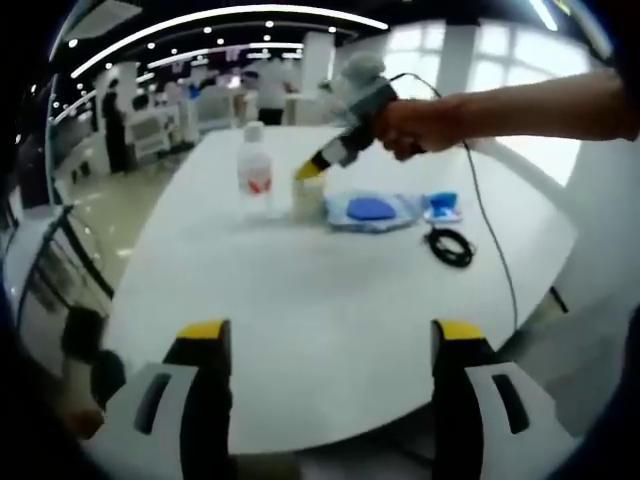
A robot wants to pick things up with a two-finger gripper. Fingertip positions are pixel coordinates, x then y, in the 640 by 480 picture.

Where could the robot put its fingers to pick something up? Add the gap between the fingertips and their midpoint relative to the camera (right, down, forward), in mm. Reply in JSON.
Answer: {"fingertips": [[452, 247], [464, 276]], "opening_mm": 77, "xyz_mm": [249, 50, 350]}

